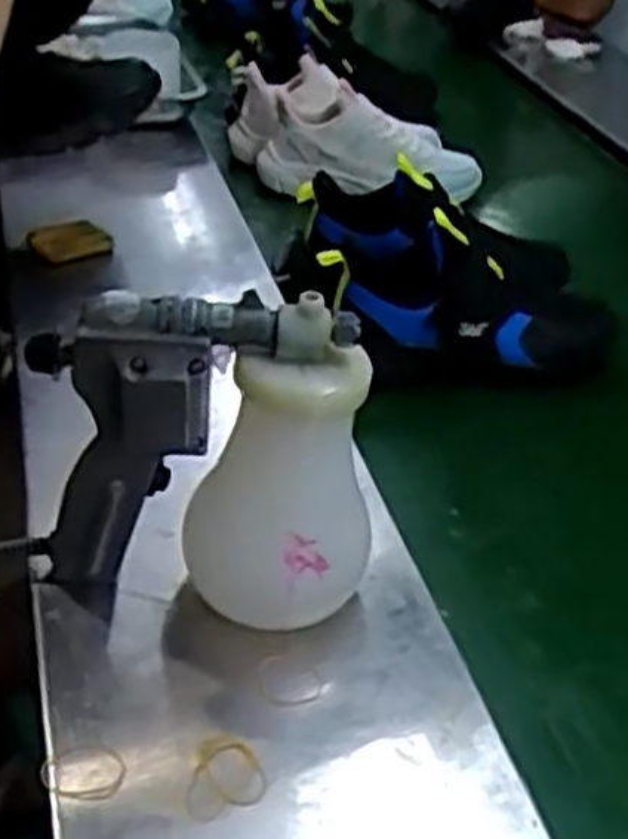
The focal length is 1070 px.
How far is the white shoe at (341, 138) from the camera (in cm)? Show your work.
Edges: (244, 67), (465, 202)
Real size parallel to the image plane ≈ 29.5 cm
Size in pixels = √((465 - 244)² + (202 - 67)²) = 259 px
Depth = focal length × real size / size in pixels = 1070 × 29.5 / 259 = 121.9 cm
